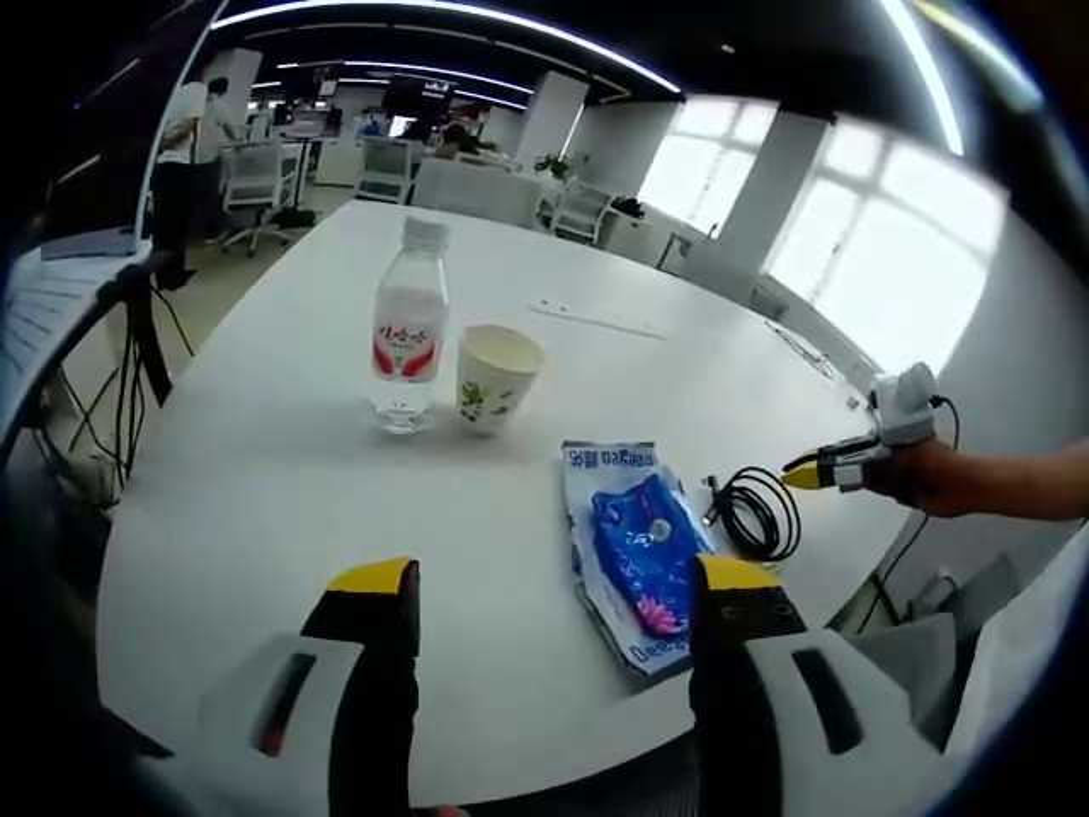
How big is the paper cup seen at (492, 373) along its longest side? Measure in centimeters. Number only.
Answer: 9.4
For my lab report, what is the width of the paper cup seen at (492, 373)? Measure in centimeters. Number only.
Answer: 6.4
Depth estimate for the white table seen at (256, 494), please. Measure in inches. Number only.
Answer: 7.4
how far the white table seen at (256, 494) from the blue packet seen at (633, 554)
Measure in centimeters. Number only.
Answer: 28.9
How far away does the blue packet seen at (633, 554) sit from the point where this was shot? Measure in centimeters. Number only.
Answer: 25.4
